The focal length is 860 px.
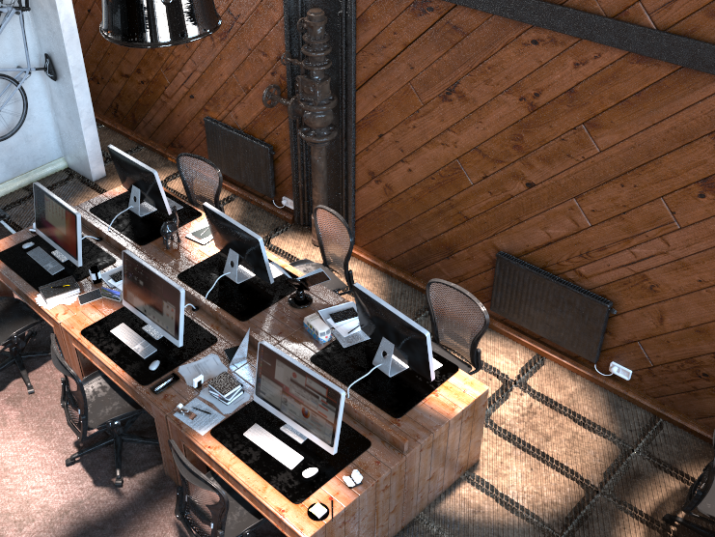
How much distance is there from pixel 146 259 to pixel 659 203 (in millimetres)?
3926

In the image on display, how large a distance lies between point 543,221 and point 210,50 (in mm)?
3897

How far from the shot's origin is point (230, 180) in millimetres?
9361

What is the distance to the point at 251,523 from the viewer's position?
5298 millimetres

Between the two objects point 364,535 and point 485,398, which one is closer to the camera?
point 364,535

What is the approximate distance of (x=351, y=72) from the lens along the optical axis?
24.0ft

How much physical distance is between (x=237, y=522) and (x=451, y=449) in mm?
1544

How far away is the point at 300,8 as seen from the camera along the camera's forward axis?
24.4ft

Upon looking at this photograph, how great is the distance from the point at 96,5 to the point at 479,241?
5.39 meters

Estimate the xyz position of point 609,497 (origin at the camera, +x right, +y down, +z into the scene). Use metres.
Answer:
(1.76, 1.61, 6.13)

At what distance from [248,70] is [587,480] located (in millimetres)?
4827

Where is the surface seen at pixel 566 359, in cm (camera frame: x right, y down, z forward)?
(171, 75, 714)

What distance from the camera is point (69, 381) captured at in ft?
19.1

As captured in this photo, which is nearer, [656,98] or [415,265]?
[656,98]

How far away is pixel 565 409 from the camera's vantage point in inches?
268

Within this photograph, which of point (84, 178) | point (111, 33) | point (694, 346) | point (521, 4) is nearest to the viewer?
point (111, 33)

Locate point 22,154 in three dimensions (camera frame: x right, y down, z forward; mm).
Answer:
(-3726, -1274, 9319)

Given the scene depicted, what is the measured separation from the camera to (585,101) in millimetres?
5977

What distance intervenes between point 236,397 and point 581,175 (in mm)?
2922

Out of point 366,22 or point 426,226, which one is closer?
point 366,22

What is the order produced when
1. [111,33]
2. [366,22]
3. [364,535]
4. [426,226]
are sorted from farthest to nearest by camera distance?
[426,226]
[366,22]
[364,535]
[111,33]

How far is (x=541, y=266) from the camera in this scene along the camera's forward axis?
6917 millimetres

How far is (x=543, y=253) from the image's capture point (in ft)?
22.5
